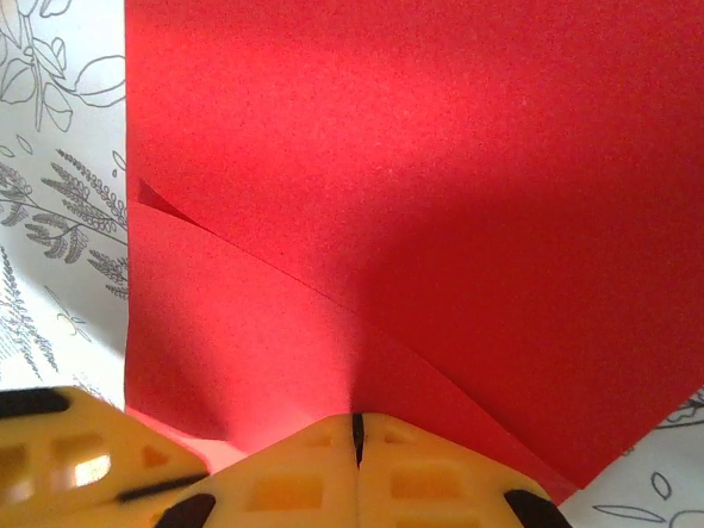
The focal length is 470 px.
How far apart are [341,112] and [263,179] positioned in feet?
0.06

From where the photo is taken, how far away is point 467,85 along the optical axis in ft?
0.19

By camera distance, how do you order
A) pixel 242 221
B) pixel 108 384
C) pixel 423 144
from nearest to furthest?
pixel 423 144, pixel 242 221, pixel 108 384

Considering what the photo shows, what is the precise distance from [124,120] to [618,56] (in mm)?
83

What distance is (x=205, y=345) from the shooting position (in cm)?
10.7

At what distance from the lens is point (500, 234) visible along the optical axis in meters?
0.06

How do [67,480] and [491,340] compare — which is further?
[67,480]

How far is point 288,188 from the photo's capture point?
0.250 feet

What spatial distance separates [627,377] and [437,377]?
1.09 inches

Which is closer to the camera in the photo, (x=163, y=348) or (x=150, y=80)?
(x=150, y=80)

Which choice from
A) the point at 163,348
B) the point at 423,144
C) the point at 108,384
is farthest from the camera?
the point at 108,384

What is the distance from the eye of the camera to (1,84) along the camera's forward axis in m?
0.10

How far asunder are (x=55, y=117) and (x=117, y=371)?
0.08 meters

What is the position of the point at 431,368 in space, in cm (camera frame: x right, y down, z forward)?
(1.3, 1.7, 7.8)

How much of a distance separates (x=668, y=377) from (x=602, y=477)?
0.073ft

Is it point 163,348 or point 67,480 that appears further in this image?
point 163,348

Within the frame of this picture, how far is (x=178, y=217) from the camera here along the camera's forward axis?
0.302 ft

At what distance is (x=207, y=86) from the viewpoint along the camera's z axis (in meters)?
0.07

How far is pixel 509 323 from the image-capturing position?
0.223 feet

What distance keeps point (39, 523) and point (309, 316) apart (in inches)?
2.45

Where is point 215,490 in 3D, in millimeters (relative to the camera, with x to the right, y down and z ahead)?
(-19, 31, 64)

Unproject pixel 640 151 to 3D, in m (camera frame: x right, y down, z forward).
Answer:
(0.032, -0.012, 0.051)

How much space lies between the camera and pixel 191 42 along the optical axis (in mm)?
73
